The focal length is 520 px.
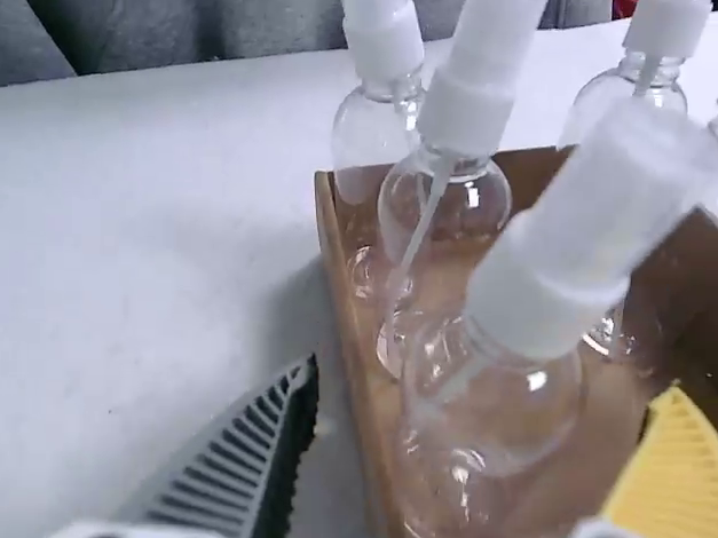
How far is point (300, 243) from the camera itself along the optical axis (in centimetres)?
25.5

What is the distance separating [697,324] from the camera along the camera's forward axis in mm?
225

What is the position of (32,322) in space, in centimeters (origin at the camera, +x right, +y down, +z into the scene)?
(-14.4, 2.4, 23.0)

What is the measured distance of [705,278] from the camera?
0.22m

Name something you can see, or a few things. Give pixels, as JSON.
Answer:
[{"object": "box wall", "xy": [347, 338]}]

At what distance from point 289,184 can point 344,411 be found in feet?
0.45

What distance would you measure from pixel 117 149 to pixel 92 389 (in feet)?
0.54

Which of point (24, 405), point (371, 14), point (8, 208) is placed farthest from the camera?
point (8, 208)

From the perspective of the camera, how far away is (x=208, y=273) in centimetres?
24.4

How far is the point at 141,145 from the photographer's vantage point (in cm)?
31.3

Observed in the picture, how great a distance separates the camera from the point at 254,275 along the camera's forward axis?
24.2 centimetres

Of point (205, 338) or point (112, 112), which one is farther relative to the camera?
point (112, 112)

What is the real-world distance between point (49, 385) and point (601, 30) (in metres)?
0.46

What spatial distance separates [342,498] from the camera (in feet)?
0.59

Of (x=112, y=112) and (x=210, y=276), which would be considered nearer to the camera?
(x=210, y=276)

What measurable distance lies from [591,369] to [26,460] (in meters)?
0.23

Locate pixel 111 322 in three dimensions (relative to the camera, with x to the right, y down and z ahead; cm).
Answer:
(-10.9, 2.3, 22.8)

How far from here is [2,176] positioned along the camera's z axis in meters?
0.30
